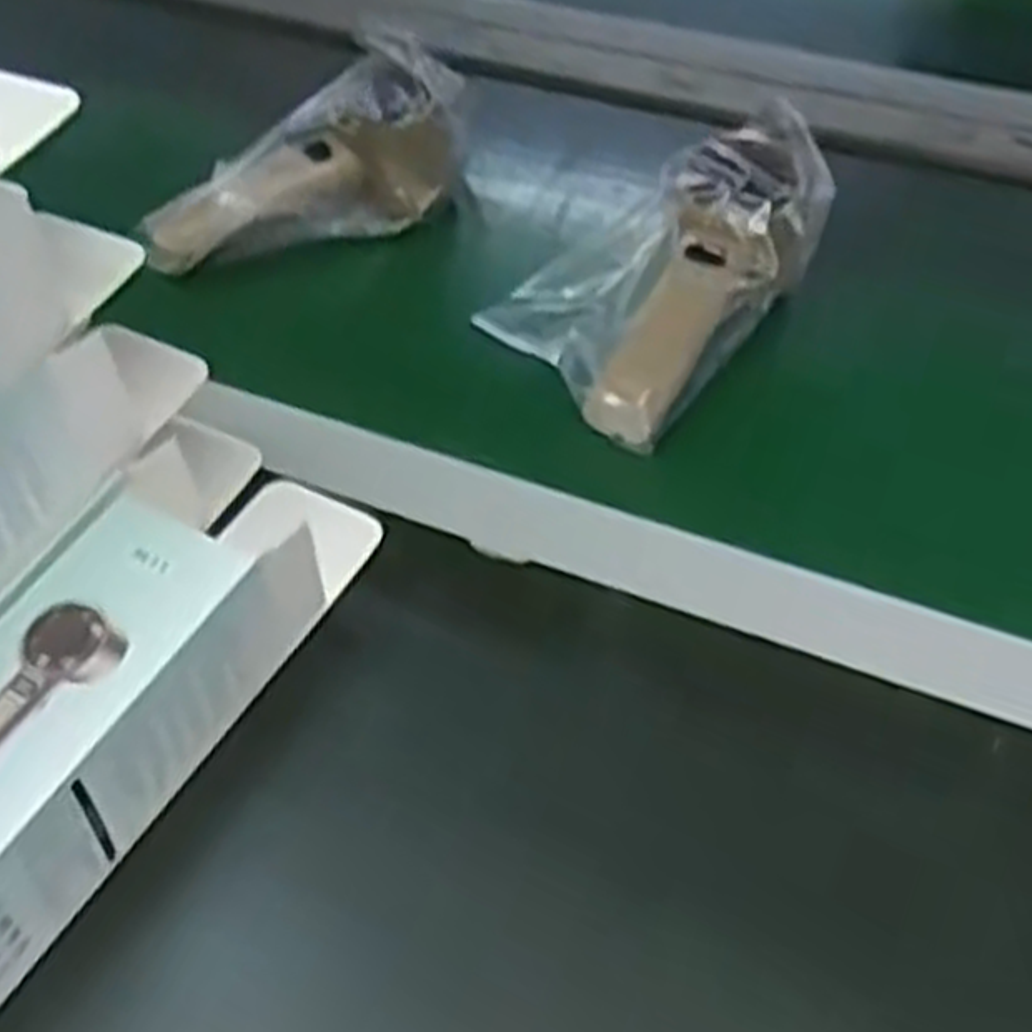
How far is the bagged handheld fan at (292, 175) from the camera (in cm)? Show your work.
Opposite edges: (155, 271), (426, 49)
Real size ≈ 17.1 cm
Apparent size = √((426 − 155)² + (271 − 49)²) = 350 px
Focal length ≈ 1330 px
Depth = focal length × real size / apparent size = 1330 × 17.1 / 350 = 65.0 cm
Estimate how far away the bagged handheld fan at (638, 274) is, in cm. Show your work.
Opposite edges: (796, 113), (564, 383)
Real size ≈ 15.7 cm
Apparent size = √((796 − 564)² + (383 − 113)²) = 356 px
Depth = focal length × real size / apparent size = 1330 × 15.7 / 356 = 58.7 cm
